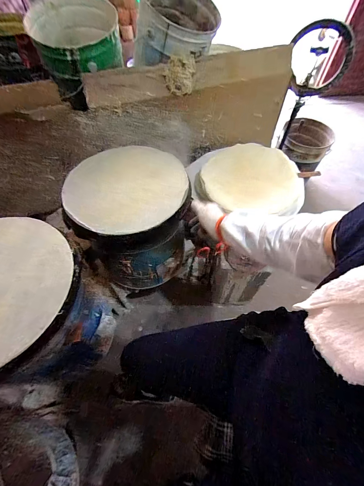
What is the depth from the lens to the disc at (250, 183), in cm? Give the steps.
Edge pixels: (198, 175), (302, 181)
Actual size parallel to the image plane ≈ 41.3 cm
Size in pixels = √((302 − 198)² + (181 − 175)²) = 104 px
Focal length ≈ 230 px
Distance from the camera = focal length × actual size / size in pixels = 230 × 41.3 / 104 = 91.3 cm
